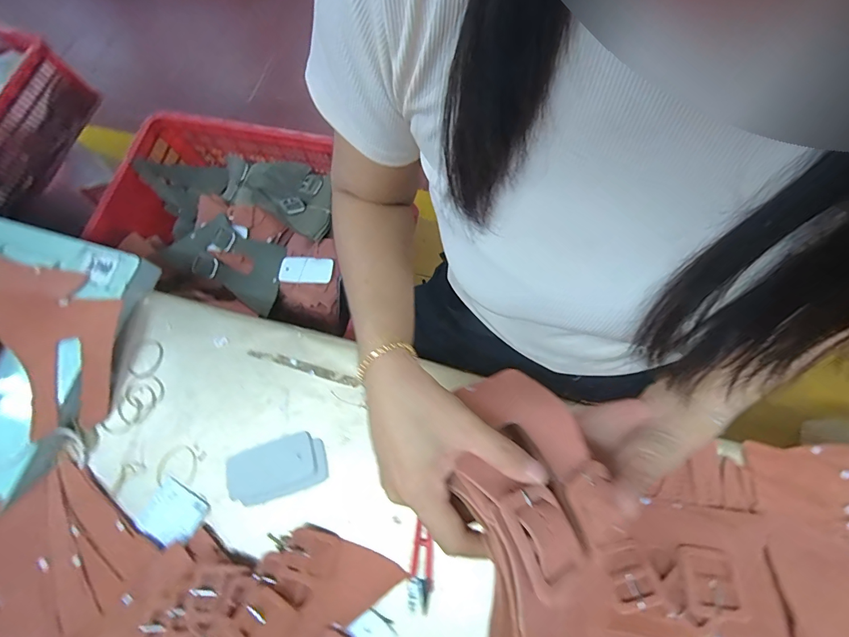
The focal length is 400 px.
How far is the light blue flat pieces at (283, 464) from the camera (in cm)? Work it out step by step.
Opposite edges: (226, 486), (325, 453)
True span ≈ 12.0 cm
Span in the image = √((325 − 226)² + (486 − 453)²) = 104 px
Distance from the camera = focal length × true span ÷ span in the image = 400 × 12.0 ÷ 104 = 46.2 cm
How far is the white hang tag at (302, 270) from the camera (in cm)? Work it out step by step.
Opposite edges: (279, 269), (333, 271)
True span ≈ 10.4 cm
Span in the image = √((333 − 279)² + (271 − 269)²) = 54 px
Distance from the camera = focal length × true span ÷ span in the image = 400 × 10.4 ÷ 54 = 77.0 cm
